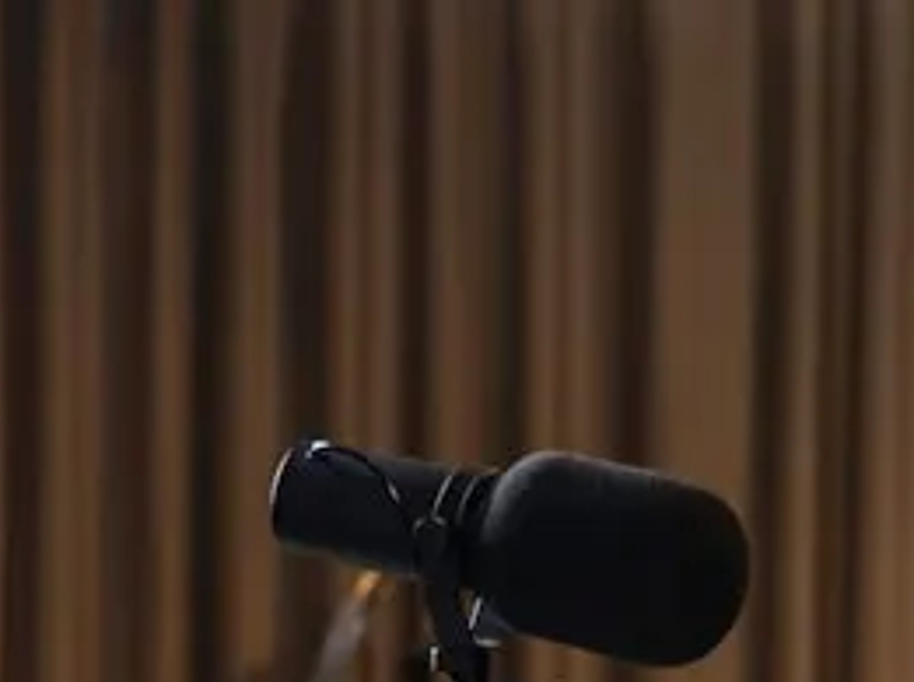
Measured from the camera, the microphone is 6 ft away.
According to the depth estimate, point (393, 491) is 6 ft from the camera.
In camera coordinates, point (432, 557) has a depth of 6 ft.
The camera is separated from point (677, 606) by 6 ft.
